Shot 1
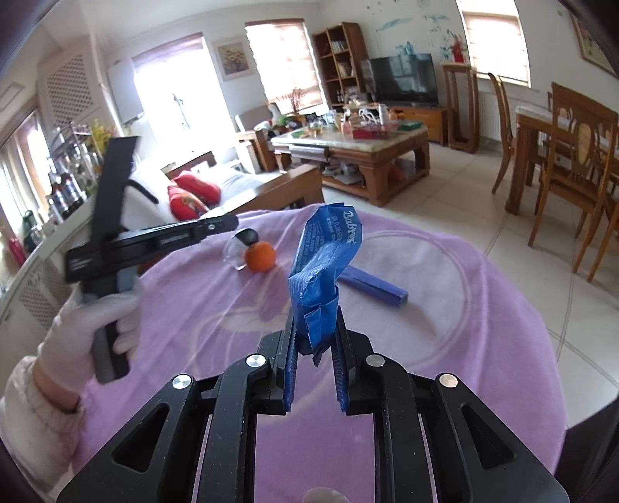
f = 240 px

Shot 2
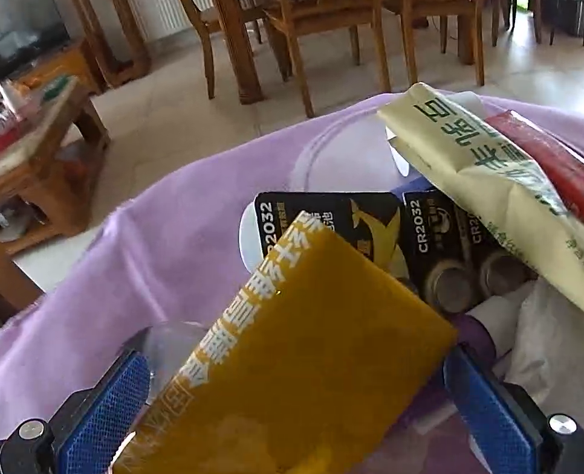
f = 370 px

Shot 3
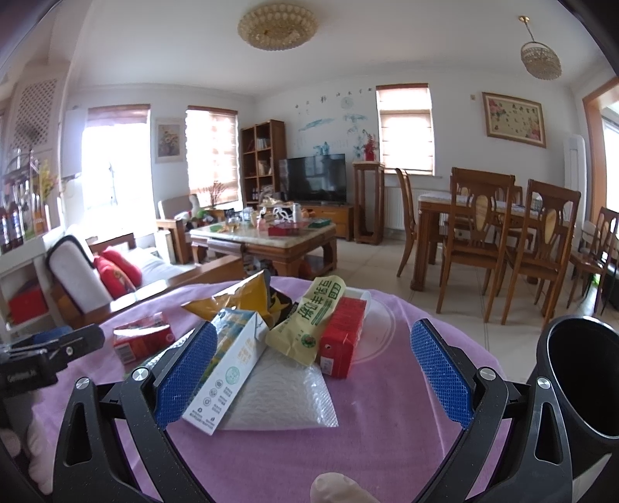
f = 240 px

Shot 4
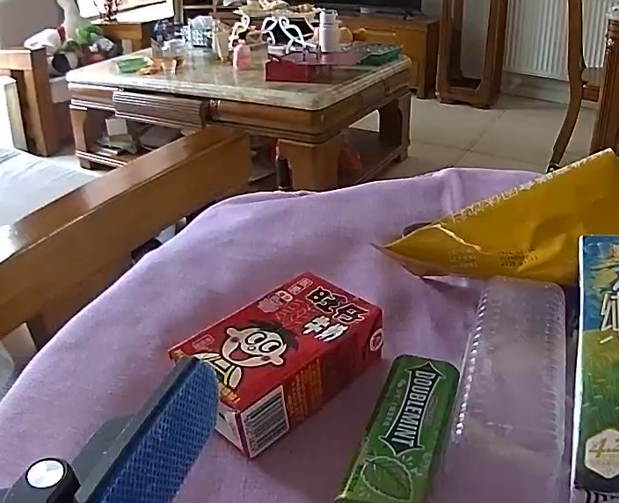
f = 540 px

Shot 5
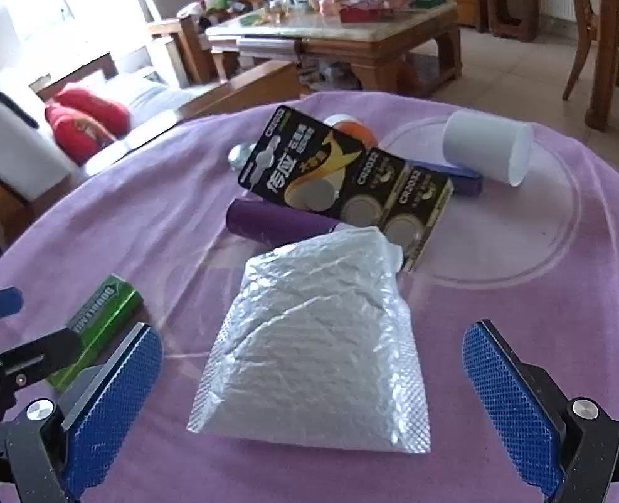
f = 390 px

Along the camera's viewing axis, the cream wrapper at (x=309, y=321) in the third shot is 24.5 cm out.
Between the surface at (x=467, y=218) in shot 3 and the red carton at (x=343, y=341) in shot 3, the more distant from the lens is the surface at (x=467, y=218) in shot 3.
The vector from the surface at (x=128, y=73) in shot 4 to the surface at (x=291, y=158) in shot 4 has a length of 93.4 cm.
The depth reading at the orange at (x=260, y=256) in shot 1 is 27.9 cm.
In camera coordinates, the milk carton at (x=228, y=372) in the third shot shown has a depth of 18.6 cm.
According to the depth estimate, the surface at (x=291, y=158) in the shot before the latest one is 183.2 cm from the camera.
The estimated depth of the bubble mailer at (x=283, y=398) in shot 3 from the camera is 18.8 cm.
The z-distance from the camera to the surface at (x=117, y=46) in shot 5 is 271.1 cm.
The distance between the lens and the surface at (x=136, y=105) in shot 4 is 208.9 cm.
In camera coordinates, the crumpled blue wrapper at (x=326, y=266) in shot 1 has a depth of 9.3 cm.
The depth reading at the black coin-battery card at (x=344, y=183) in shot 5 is 22.7 cm.
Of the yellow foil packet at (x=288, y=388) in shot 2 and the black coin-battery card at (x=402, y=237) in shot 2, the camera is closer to the yellow foil packet.
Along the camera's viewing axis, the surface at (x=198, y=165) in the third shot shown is 345.4 cm out.
